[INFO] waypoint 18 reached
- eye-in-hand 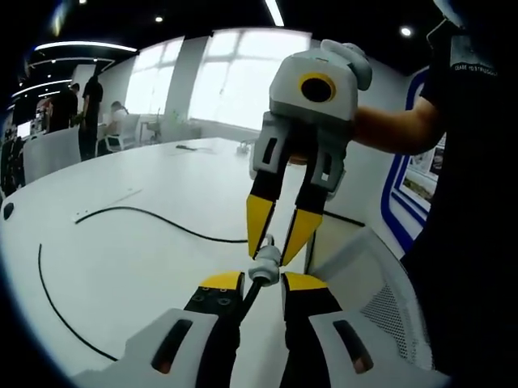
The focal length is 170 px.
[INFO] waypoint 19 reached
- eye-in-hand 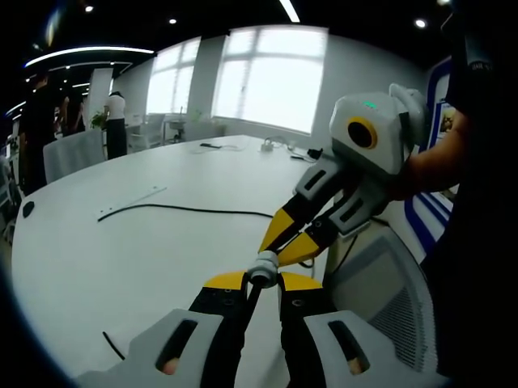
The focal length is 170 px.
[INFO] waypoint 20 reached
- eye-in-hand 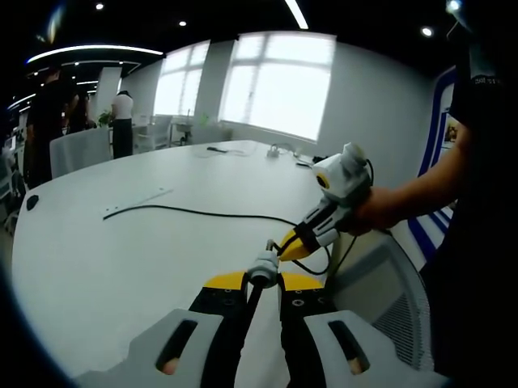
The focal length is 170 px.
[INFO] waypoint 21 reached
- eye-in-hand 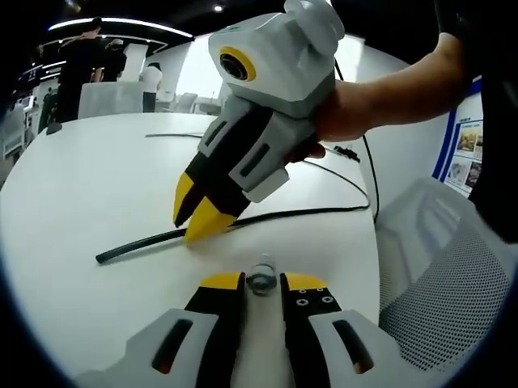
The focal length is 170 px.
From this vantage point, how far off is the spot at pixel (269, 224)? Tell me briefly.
That's 21 cm.
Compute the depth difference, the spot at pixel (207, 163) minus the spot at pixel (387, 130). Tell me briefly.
-157 cm.
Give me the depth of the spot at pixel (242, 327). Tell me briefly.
About 9 cm from the camera.
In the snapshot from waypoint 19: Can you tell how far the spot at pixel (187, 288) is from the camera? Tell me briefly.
The spot at pixel (187, 288) sits about 25 cm away.
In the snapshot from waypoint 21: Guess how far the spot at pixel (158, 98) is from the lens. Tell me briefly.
It's 267 cm away.
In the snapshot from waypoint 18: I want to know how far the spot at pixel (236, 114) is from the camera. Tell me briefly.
247 cm, roughly.
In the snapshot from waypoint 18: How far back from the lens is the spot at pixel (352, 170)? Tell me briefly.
It's 217 cm away.
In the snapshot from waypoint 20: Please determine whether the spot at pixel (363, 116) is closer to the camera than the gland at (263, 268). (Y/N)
N
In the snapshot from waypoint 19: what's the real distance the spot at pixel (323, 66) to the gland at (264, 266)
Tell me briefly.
About 265 cm apart.
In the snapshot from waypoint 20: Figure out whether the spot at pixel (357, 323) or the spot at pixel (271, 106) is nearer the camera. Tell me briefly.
I'd say the spot at pixel (357, 323).
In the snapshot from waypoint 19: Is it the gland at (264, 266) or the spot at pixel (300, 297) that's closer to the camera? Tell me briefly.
It's the spot at pixel (300, 297).
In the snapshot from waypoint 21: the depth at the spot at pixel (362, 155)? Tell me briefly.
Roughly 198 cm from the viewpoint.
